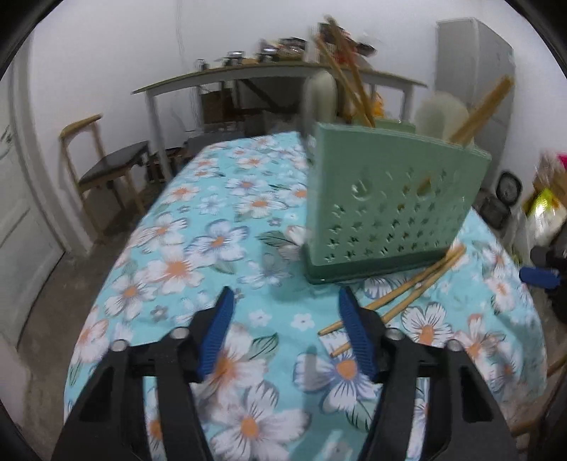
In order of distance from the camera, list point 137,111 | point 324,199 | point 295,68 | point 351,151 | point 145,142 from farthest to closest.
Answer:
1. point 137,111
2. point 145,142
3. point 295,68
4. point 324,199
5. point 351,151

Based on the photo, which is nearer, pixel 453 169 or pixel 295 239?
pixel 453 169

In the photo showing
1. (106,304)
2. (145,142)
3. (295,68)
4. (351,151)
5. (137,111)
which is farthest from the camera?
(137,111)

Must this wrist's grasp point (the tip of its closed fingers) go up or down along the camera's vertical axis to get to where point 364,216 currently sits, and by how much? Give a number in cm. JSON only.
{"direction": "up", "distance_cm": 5.2}

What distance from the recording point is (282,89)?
4.661 ft

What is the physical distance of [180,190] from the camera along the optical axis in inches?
12.66

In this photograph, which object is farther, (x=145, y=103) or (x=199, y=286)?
(x=145, y=103)

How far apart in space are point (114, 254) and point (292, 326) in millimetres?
1155

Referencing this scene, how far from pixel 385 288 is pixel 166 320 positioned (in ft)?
0.659

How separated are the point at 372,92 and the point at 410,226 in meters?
1.289

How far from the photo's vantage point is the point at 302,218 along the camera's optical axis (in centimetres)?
26.5

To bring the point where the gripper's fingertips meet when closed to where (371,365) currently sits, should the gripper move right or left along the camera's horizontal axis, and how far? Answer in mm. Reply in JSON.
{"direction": "right", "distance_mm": 33}

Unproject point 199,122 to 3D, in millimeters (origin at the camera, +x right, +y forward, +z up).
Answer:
(-579, 1276, 802)

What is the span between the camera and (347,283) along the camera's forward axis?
193 mm

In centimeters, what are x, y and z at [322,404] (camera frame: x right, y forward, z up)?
(2.6, 11.4, -11.1)

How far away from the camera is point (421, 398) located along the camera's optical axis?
0.105 metres

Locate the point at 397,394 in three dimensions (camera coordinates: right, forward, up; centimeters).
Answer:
(3.3, 4.4, -4.5)

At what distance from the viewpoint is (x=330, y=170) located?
0.130 metres

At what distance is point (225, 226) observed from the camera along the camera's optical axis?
0.844 feet

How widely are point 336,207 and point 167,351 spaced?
0.132m

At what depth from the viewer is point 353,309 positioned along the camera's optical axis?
0.095m

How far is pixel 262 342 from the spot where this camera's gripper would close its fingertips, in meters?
0.052

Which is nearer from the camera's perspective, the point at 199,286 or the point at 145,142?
the point at 199,286

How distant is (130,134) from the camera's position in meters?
1.125

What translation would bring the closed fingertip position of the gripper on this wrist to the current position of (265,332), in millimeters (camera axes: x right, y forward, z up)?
(-14, 28, -38)

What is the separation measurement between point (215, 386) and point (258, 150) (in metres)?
0.436
